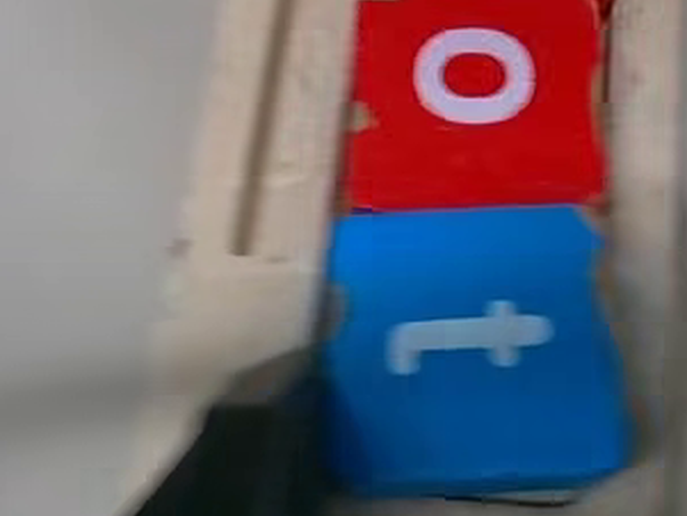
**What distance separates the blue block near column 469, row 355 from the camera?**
9.8 cm

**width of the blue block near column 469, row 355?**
3.2 cm

